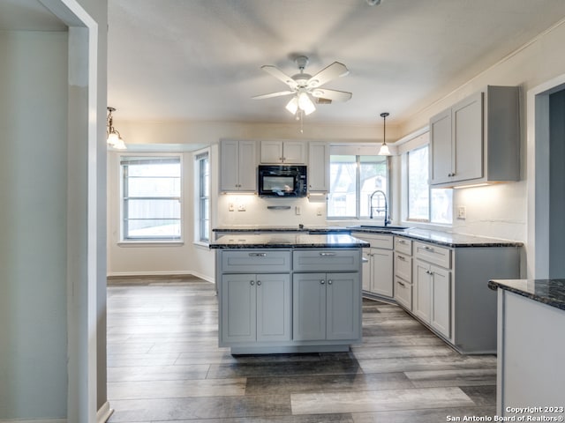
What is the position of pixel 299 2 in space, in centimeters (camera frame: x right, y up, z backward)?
(11, 134, -181)

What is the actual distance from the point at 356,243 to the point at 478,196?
1565 millimetres

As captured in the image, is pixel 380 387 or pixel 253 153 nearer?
pixel 380 387

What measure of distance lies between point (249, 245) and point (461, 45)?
7.79 ft

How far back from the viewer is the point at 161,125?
448 cm

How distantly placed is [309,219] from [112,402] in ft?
11.0

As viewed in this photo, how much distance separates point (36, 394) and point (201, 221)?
3551mm

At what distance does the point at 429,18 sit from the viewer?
1989mm

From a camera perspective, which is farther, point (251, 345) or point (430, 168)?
point (430, 168)

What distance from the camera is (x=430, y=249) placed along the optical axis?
8.84 ft

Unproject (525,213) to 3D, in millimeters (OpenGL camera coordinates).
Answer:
(1967, -18, -2293)

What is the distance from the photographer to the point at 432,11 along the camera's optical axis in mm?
1903

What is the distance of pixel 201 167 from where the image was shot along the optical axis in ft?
16.2

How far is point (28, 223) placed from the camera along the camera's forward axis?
152 centimetres

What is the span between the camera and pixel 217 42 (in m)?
2.28

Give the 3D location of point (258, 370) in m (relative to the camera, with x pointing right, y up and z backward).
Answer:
(-0.18, -1.17, -2.08)

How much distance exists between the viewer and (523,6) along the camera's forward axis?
72.7 inches

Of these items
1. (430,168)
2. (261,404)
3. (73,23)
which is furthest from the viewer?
(430,168)

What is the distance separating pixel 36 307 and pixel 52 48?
4.61 feet

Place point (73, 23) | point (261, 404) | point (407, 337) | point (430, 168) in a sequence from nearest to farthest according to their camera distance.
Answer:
1. point (73, 23)
2. point (261, 404)
3. point (407, 337)
4. point (430, 168)

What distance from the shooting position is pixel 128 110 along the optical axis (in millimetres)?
3938

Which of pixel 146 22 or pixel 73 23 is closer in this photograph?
pixel 73 23

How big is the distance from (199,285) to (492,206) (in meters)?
3.84
